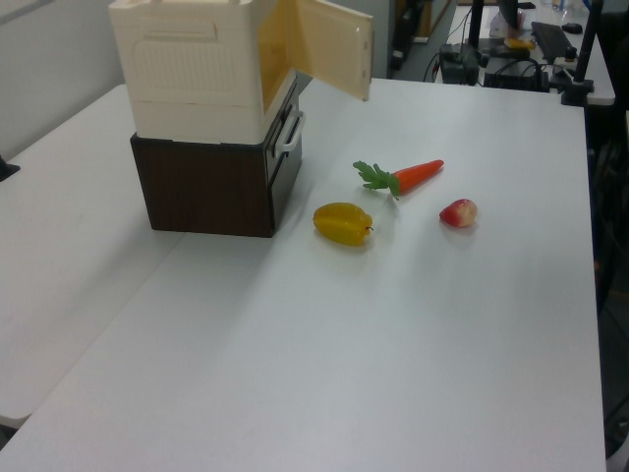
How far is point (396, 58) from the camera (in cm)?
108.3
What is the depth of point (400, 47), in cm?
105.3
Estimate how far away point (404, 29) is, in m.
1.026
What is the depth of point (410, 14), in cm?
103.0
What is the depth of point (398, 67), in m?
1.095
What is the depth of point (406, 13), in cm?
103.1
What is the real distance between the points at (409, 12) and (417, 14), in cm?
2.7
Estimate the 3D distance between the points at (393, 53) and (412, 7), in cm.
8.9
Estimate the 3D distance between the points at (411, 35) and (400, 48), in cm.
3.3
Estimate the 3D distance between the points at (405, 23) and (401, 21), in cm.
0.8
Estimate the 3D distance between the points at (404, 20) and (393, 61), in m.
0.087
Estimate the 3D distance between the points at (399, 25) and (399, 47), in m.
0.043
